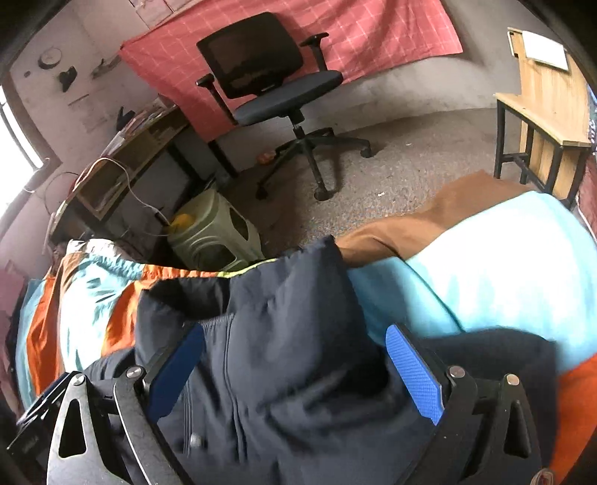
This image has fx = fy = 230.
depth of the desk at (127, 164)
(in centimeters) approximately 68.7 cm
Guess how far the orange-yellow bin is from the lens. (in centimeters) orange-yellow bin not visible
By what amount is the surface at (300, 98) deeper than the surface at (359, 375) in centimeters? approximately 59.3 cm
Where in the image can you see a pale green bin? (216, 235)
